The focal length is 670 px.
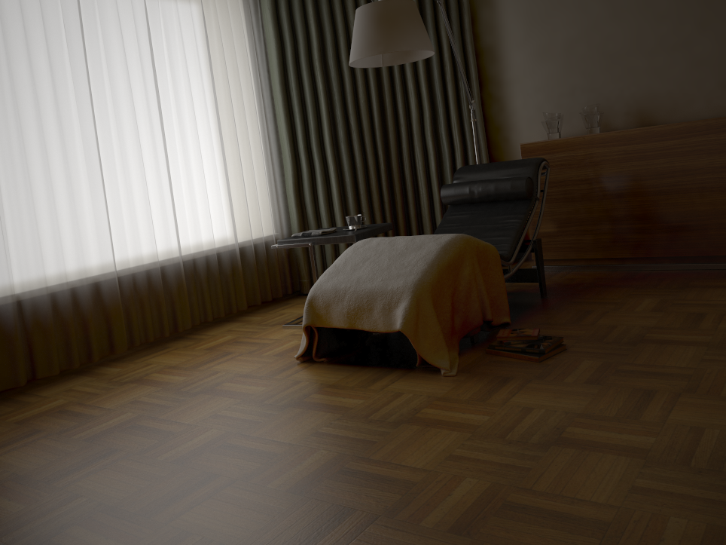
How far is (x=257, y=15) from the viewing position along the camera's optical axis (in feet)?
15.0

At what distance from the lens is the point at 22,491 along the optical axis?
7.16 ft

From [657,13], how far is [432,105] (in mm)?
1619

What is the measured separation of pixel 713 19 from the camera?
4.07 m

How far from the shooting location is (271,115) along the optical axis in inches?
185

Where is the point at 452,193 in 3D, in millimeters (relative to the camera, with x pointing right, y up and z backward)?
(546, 485, -4044)

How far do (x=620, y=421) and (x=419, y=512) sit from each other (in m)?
0.77

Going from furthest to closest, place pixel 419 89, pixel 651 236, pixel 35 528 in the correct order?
pixel 419 89
pixel 651 236
pixel 35 528

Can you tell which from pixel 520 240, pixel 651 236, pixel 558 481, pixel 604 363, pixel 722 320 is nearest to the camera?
pixel 558 481

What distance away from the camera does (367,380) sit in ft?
9.24

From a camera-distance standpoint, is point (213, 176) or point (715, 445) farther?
point (213, 176)

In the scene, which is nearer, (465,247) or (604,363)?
(604,363)

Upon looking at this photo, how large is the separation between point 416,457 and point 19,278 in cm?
230

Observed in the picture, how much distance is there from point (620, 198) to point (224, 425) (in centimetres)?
293

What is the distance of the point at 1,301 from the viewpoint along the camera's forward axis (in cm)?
320

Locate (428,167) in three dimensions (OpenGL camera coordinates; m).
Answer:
(0.49, 0.79, -4.94)

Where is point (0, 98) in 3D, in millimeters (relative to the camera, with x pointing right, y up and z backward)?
(-1760, 843, -3168)

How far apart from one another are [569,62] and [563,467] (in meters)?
3.55

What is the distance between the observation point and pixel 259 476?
81.1 inches

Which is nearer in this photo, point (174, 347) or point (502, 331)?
point (502, 331)

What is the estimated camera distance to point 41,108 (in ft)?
11.0

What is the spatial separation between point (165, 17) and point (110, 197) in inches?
46.3

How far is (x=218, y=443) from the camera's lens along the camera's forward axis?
92.8 inches
